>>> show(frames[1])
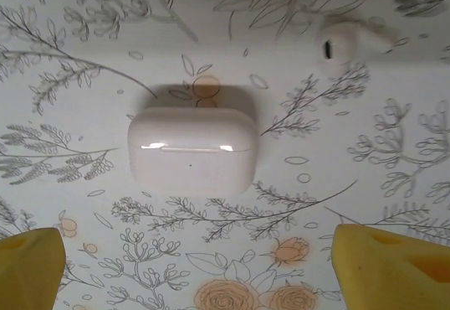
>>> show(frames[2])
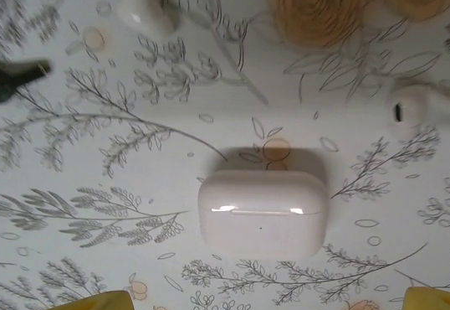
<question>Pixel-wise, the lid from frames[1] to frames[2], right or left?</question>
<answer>Right.</answer>
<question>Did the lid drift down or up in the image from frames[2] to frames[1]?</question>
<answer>Up.</answer>
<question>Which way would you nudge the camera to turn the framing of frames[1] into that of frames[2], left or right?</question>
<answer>Left.</answer>
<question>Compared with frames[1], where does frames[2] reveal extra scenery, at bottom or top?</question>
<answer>Top.</answer>
